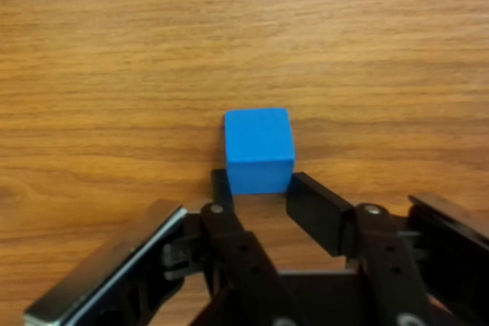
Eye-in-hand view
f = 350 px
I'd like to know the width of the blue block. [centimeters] roughly 3.0 cm
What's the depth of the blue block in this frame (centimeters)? 15.5 cm.
